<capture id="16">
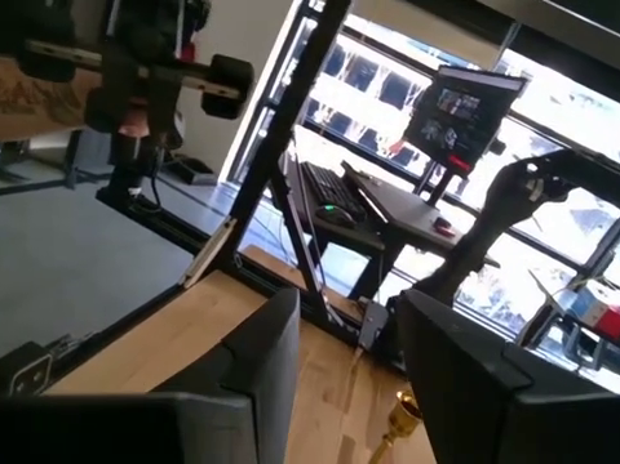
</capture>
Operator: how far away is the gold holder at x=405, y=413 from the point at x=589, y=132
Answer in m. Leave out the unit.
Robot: 3.84
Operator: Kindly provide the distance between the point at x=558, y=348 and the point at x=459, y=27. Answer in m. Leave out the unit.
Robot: 2.64
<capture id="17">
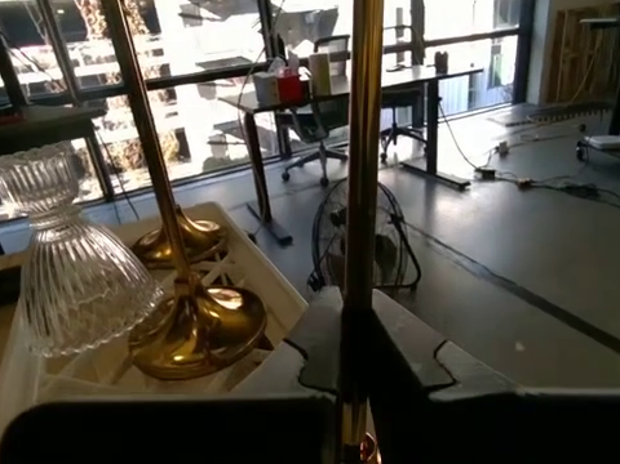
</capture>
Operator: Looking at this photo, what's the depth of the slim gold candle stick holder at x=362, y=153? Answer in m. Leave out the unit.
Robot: 0.09
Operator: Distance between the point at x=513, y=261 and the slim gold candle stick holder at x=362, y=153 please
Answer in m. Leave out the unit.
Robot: 2.20
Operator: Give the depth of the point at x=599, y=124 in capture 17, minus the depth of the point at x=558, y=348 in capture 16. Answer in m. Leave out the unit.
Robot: 0.71
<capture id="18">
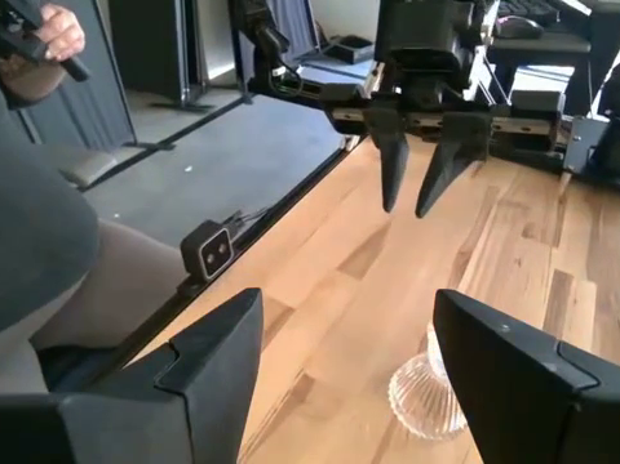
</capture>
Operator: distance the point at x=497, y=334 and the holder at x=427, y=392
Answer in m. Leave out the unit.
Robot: 0.30
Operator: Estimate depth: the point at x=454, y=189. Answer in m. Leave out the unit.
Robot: 0.58
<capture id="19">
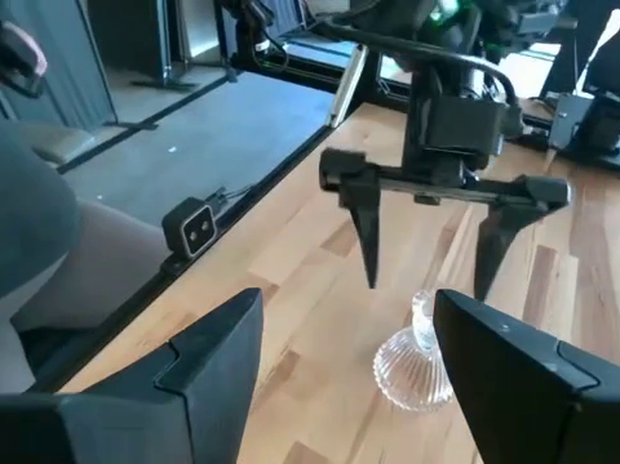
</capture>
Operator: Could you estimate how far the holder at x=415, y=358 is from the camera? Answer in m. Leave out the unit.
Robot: 0.36
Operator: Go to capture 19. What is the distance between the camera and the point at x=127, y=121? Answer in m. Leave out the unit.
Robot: 2.24
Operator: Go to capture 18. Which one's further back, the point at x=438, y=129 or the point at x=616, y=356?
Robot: point at x=616, y=356
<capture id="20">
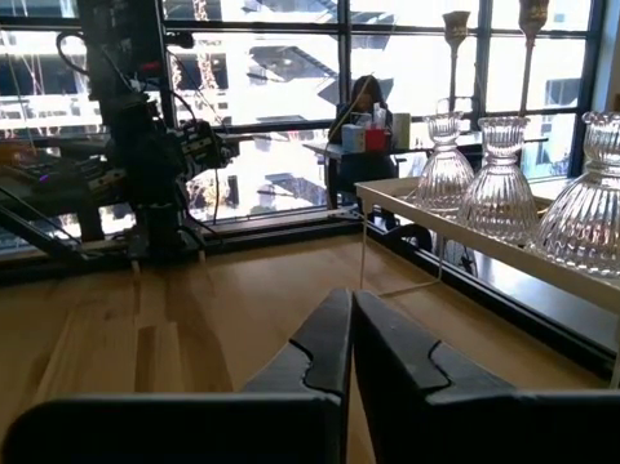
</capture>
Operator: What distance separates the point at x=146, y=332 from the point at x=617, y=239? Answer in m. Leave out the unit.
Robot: 0.46
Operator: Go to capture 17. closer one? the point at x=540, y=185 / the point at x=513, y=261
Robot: point at x=513, y=261
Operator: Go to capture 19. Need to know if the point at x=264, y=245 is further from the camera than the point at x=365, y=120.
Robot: no
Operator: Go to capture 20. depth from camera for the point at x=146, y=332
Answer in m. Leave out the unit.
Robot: 0.49
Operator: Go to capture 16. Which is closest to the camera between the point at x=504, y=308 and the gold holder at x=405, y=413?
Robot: gold holder at x=405, y=413
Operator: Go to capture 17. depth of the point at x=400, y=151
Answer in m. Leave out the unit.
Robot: 3.68
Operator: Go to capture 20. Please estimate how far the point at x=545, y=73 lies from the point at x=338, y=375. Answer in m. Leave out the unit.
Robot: 5.33
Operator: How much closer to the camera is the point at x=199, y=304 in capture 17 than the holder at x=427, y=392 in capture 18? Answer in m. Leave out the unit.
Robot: 0.15
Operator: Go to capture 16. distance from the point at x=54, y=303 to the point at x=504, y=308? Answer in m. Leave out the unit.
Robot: 3.23
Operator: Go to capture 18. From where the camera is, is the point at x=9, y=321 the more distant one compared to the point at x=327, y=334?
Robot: yes
